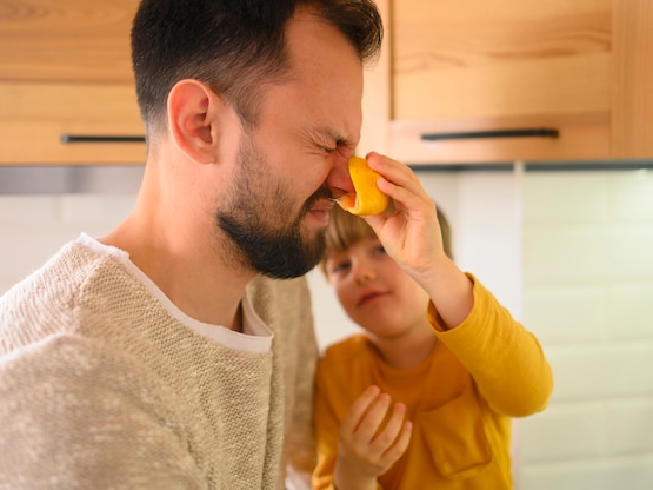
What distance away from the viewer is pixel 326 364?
146 centimetres

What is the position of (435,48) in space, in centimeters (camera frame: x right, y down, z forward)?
(18, -33, 143)

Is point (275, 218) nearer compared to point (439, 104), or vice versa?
point (275, 218)

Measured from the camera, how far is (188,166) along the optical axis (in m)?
1.02

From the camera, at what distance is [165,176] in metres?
1.04

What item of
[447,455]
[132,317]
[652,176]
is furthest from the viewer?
[652,176]

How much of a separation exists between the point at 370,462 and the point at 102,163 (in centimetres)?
71

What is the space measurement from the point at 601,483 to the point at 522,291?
0.39m

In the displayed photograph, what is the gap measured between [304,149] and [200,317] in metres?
0.24

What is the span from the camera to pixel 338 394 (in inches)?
55.8

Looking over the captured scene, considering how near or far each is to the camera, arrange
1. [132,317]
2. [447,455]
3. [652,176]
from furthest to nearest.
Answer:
1. [652,176]
2. [447,455]
3. [132,317]

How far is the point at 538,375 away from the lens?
1.17 m

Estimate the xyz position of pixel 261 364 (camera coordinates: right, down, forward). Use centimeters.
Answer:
(-8, 16, 111)

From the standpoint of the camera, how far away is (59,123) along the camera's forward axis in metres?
1.46

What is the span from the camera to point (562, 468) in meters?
1.62

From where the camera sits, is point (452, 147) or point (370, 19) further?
point (452, 147)

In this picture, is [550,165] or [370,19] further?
[550,165]

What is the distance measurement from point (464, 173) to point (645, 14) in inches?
32.1

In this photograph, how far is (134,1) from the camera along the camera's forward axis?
4.80ft

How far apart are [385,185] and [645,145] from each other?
410mm

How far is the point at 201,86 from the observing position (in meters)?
1.00

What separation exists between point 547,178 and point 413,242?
2.07ft

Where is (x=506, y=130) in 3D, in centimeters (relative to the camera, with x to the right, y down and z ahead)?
(29, -18, 136)
